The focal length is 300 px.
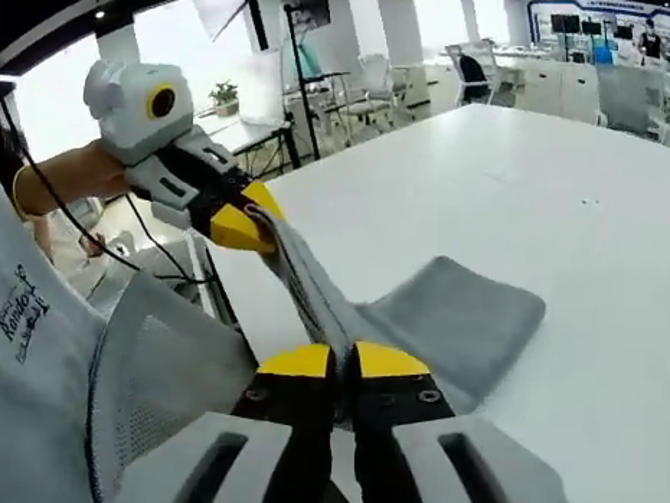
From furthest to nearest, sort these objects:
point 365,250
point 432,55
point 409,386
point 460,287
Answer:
point 432,55, point 365,250, point 460,287, point 409,386

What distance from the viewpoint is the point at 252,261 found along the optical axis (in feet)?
1.747

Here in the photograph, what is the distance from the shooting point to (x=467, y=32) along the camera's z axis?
446.8 cm

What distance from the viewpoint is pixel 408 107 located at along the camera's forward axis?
3.851 meters

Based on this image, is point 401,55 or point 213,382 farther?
point 401,55

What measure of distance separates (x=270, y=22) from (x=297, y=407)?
17.087 feet

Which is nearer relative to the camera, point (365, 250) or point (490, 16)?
point (365, 250)

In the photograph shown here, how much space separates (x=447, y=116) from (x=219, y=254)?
94.0 cm

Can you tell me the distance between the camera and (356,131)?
3532 millimetres

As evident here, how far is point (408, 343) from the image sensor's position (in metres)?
0.324

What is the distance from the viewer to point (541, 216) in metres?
0.439

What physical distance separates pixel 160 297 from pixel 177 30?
477.0 centimetres

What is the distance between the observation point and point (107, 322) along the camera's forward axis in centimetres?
21.5

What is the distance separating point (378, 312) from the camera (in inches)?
14.75

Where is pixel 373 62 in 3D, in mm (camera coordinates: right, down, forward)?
(463, -2184, 3046)

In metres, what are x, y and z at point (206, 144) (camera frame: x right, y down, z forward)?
(-0.108, -0.087, 0.228)

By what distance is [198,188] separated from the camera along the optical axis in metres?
0.217

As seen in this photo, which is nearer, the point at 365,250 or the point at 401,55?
the point at 365,250

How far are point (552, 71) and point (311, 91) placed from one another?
2.189 metres

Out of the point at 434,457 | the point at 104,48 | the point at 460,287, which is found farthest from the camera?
the point at 104,48

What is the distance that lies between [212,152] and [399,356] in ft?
0.700

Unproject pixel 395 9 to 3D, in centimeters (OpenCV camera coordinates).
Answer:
(90.7, -348.9, 335.1)

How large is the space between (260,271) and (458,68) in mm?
2504
